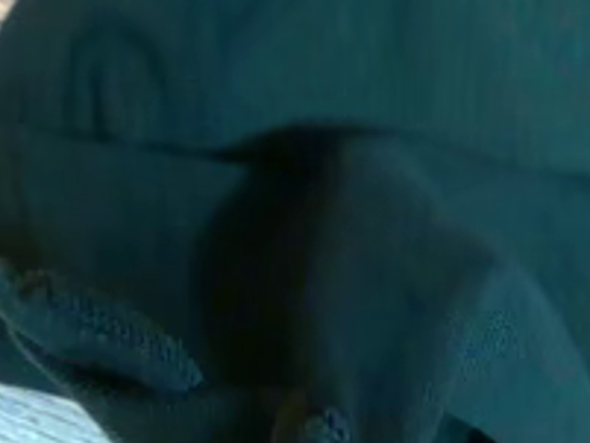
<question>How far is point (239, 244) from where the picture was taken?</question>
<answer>Approximately 22.0 centimetres</answer>
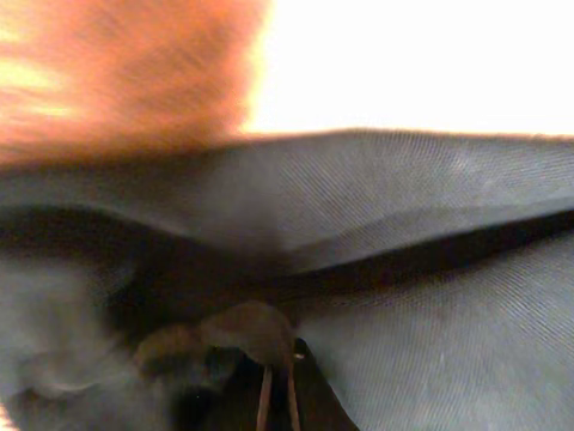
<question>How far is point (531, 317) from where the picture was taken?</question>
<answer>Approximately 11.4 centimetres</answer>
